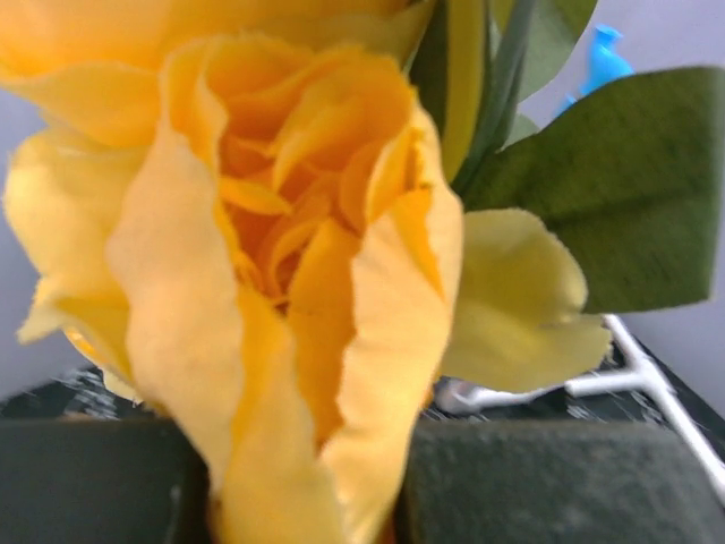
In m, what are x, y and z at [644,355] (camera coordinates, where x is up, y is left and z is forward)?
(-0.137, -0.461, 0.842)

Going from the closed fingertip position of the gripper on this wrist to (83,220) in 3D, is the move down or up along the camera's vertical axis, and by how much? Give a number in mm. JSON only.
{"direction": "up", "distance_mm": 28}

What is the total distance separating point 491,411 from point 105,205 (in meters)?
0.69

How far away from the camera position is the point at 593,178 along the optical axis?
0.09 meters

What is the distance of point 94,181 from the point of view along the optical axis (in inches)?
3.04

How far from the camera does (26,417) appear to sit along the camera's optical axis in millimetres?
527

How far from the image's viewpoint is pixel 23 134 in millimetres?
353

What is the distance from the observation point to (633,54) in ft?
2.57

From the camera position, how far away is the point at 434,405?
704mm

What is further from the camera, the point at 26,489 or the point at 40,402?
the point at 40,402

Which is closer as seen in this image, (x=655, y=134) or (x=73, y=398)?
(x=655, y=134)

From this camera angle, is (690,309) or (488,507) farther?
(690,309)

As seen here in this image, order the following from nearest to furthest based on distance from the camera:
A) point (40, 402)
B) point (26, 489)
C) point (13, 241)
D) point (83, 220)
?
point (26, 489) → point (83, 220) → point (13, 241) → point (40, 402)

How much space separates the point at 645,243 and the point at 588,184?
0.048 ft

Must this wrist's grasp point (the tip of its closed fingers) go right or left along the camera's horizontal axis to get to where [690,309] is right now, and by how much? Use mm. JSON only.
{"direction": "right", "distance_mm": 540}

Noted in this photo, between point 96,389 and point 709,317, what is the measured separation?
0.90 meters

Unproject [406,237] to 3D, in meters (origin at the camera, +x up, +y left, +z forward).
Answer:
(0.005, -0.006, 0.069)

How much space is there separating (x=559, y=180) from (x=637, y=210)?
14 mm

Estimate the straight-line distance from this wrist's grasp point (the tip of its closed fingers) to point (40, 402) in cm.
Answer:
55.5

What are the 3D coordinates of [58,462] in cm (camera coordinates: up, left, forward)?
(-1.2, 2.0, 3.0)

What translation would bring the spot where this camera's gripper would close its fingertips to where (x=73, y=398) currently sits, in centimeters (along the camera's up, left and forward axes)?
(-13.3, 33.3, 40.7)

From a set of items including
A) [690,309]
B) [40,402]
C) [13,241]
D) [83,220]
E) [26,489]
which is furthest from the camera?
[690,309]

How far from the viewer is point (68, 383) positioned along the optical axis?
566mm

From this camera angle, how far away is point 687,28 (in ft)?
2.39

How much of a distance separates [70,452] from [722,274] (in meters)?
0.93

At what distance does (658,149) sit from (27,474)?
9.8 cm

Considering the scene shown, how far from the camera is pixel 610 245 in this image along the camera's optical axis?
0.308 ft
